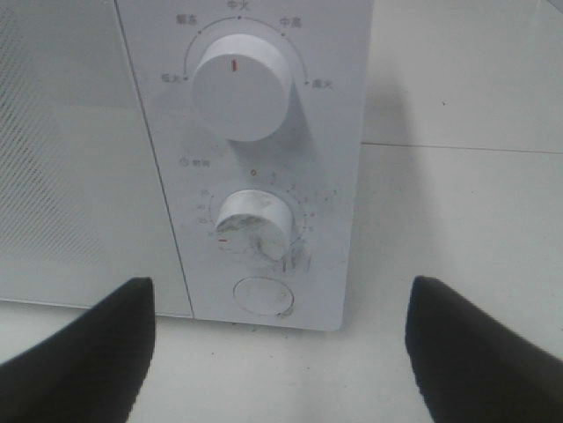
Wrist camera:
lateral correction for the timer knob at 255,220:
Left.
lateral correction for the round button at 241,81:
Left.
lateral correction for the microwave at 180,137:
Left.
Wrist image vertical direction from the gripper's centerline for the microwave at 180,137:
Up.
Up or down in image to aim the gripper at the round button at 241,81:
Up.
